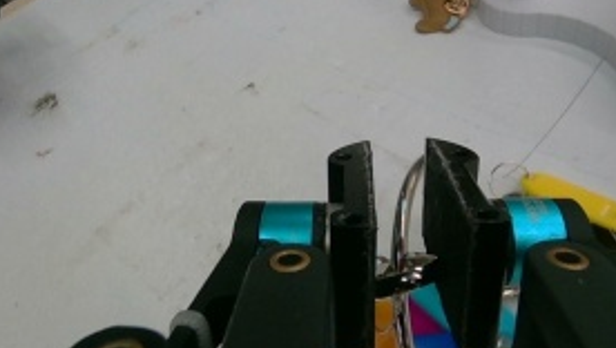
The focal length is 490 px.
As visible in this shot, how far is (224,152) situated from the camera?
0.27 m

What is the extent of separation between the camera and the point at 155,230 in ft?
0.82

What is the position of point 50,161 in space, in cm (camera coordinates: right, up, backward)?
(-15.7, 0.8, -31.1)

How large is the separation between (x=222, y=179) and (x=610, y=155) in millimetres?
188

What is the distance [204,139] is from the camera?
28.5 cm

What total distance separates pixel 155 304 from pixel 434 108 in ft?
0.54

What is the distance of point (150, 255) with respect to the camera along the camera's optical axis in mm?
242

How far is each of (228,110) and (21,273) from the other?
0.14 m

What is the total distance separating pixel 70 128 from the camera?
0.33 m

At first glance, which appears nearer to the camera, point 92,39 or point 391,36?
point 391,36

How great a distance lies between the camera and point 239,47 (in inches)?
13.17

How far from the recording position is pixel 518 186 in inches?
8.12

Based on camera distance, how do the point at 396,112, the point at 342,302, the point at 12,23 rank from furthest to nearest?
the point at 12,23, the point at 396,112, the point at 342,302

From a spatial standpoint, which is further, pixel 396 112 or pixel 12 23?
pixel 12 23

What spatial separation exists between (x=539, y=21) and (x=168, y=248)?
0.754 ft

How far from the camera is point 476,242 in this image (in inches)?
2.91

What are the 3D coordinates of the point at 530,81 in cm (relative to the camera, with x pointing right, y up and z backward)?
(11.6, 4.9, -24.4)

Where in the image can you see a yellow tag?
(581,201)
